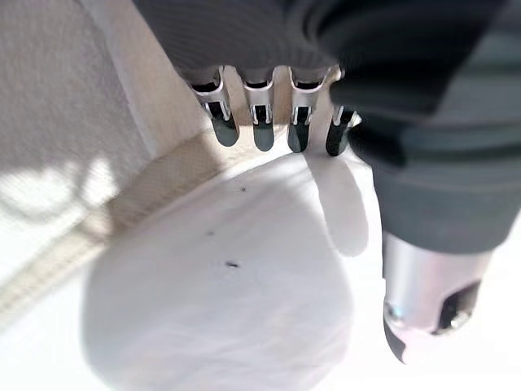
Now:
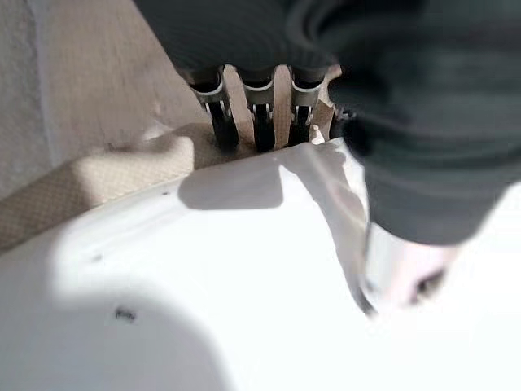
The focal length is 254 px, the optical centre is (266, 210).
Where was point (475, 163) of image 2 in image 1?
on the gripper
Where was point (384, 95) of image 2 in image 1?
on the gripper
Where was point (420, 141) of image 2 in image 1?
on the gripper
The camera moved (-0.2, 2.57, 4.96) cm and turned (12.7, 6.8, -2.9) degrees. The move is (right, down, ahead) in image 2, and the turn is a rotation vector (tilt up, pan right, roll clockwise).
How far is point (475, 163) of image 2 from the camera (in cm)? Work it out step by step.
Same point in image 1: it moves with the camera, so can't triangulate
Estimated depth ≈ 6.4 cm
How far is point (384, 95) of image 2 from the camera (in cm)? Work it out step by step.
Same point in image 1: it moves with the camera, so can't triangulate
Estimated depth ≈ 6.4 cm
